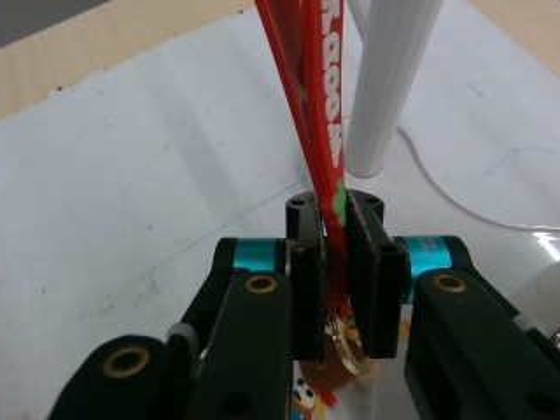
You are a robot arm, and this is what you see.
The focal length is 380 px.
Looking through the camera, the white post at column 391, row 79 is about 13.3 centimeters away.
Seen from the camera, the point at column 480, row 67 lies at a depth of 21.8 centimeters.
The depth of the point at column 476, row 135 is 19.7 centimeters.
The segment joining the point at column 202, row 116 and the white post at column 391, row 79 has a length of 12.7 centimeters.
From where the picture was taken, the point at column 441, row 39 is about 23.2 centimeters away.
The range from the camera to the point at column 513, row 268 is 16.2 centimeters.
